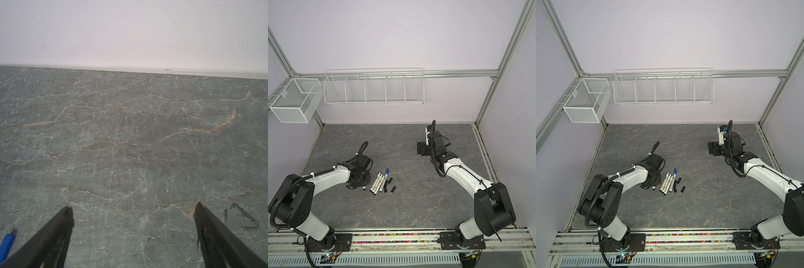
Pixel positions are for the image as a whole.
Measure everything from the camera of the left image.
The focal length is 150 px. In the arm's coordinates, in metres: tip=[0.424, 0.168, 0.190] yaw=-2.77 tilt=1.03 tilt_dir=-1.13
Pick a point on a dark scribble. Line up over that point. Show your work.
Dark scribble: pixel (242, 218)
Going straight down, the gripper lands at: (146, 223)
Offset right in the image: about 0.148 m
Offset up in the image: about 0.005 m
Image right, in the arm's axes = (cos(yaw), sin(yaw)) = (cos(-2.77), sin(-2.77)) = (-0.932, -0.363)
Image up, in the arm's axes = (-sin(yaw), cos(yaw)) = (0.363, -0.932)
Move = offset right * image right + offset up * image up = 0.148 * (-0.932, -0.363) + 0.005 * (0.363, -0.932) = (-0.136, -0.058) m
New position = tip + move = (0.424, 0.168) + (-0.136, -0.058) = (0.288, 0.110) m
Length of the move = sqrt((-0.136)^2 + (-0.058)^2) = 0.148 m
Lined up before moving (within 0.02 m)? 0.148 >= 0.02, so no
